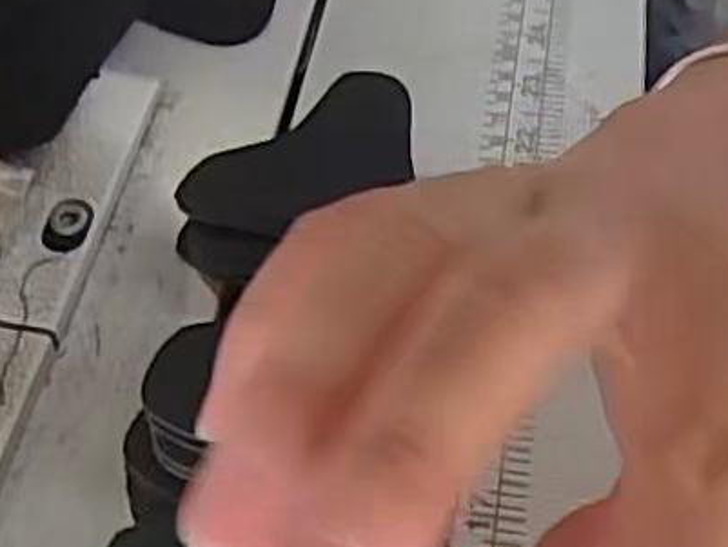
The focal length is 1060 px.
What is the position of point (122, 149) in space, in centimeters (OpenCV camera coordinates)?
(-7.2, -3.8, 32.4)

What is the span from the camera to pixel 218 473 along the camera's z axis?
0.132 m

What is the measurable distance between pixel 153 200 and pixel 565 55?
15.3 centimetres

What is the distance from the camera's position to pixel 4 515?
27.0cm

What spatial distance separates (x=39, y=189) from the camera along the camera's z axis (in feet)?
1.028

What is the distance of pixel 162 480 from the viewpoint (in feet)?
0.776

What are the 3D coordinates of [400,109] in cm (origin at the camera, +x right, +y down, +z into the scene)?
(1.1, -4.8, 31.0)

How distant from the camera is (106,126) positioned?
0.329 m

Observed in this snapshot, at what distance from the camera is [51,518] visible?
0.272 metres

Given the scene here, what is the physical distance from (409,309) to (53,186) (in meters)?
0.206

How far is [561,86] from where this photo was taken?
36.3cm

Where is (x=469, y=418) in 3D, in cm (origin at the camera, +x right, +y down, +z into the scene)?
(1.2, 1.6, 11.9)

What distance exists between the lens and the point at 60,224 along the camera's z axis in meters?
0.307

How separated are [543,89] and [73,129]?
15.6 centimetres

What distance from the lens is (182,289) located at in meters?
0.310

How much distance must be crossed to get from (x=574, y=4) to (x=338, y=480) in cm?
30.5
